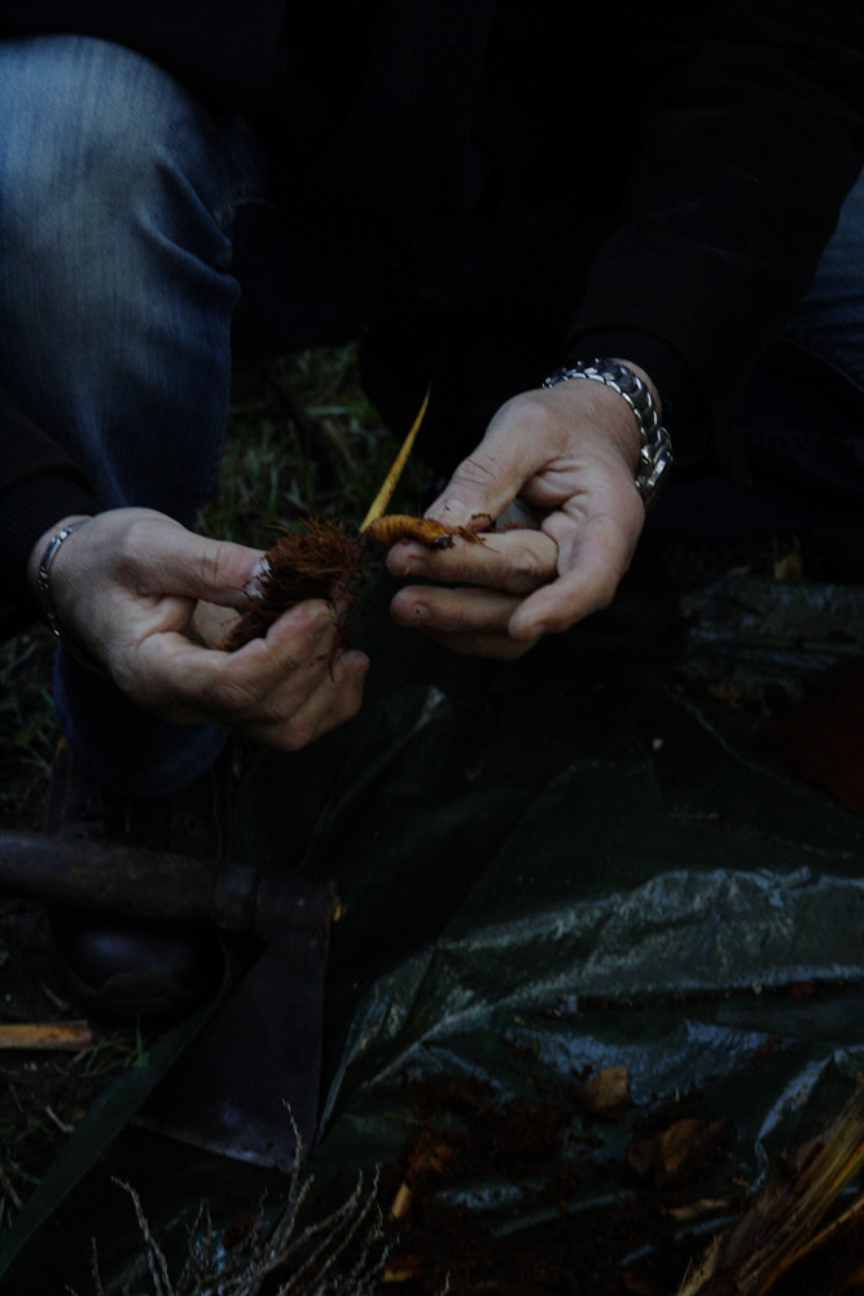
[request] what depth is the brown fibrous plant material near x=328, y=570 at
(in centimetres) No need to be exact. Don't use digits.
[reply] Sixty centimetres
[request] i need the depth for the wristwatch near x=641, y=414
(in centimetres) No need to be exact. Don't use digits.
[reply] Seventy-one centimetres
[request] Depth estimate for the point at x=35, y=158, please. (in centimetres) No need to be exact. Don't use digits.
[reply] Seventy centimetres
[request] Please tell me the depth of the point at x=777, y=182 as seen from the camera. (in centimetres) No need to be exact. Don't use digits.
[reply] Seventy-seven centimetres
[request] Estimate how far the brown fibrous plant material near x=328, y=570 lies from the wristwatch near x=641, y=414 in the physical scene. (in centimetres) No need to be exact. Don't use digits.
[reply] Twenty centimetres
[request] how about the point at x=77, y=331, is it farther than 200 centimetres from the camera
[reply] No
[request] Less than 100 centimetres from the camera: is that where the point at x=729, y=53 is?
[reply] Yes
